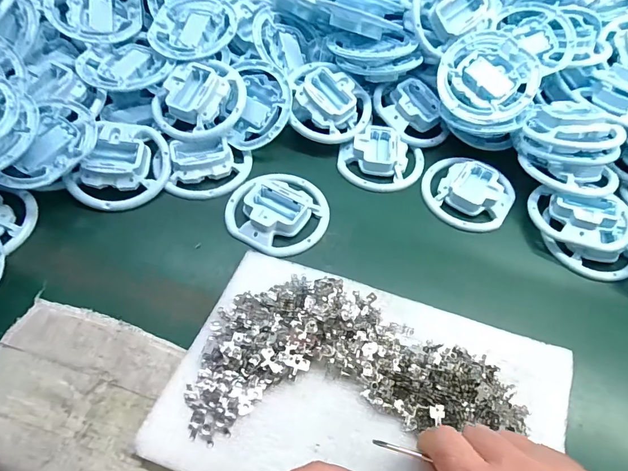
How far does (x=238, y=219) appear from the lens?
1.353 ft

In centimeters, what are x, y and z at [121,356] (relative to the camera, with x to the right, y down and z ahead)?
(-15.5, 9.9, 32.7)

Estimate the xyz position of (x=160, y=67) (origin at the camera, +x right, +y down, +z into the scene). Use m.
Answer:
(-0.177, -0.195, 0.493)

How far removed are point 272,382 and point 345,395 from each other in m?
0.059

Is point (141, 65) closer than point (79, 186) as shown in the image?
No

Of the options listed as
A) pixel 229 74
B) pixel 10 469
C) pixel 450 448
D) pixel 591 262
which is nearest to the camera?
pixel 450 448

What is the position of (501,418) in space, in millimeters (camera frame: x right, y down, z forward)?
(143, 140, 284)

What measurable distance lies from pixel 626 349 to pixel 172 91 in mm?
526

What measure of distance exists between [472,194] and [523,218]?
69 mm

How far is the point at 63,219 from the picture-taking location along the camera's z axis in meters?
0.417

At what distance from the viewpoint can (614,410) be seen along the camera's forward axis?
0.315m

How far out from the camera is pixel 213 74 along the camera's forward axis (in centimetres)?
46.1

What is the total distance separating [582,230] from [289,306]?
0.304 metres

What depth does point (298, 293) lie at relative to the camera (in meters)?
0.341

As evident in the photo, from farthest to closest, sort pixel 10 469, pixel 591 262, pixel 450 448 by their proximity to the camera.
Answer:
pixel 591 262 > pixel 10 469 > pixel 450 448

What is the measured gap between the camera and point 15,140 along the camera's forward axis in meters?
0.397

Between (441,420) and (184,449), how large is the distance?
0.610 feet

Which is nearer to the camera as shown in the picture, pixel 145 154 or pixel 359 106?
pixel 145 154

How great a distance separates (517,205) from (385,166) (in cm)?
15.7

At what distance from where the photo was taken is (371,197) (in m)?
0.435

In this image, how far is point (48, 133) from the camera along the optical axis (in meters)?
0.429

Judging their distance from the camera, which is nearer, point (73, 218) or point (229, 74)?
point (73, 218)

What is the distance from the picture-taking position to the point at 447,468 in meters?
0.212
